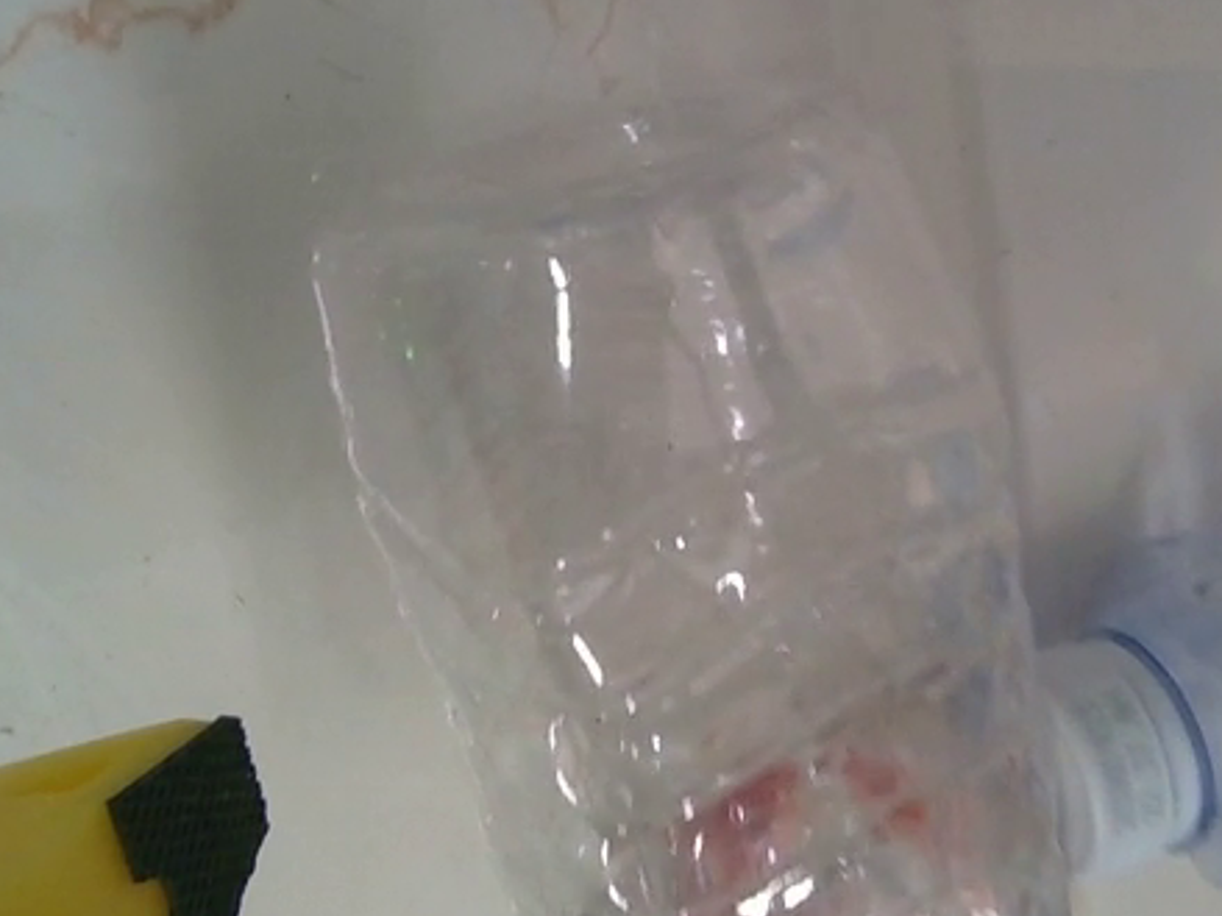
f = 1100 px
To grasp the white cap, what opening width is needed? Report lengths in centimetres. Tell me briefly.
roughly 2.1 cm

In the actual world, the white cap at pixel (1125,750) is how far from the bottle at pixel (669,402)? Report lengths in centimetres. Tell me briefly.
About 8.1 cm, straight-line.

